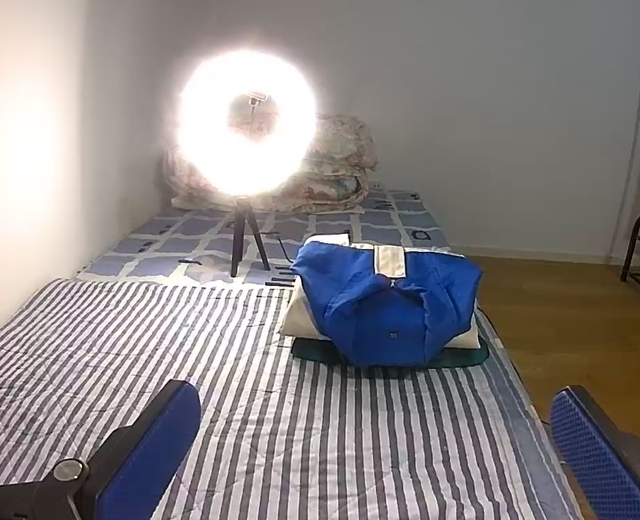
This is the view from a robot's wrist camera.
### Which is at a greater distance from the camera, point (513,499) or point (582,88)?
point (582,88)

### Estimate how far from the lens point (332,512) is.
40.6 cm

### the depth at point (231,456)?
47.4 cm

### Check if point (466,36) is closer to camera than point (238,249). (yes/no)
no

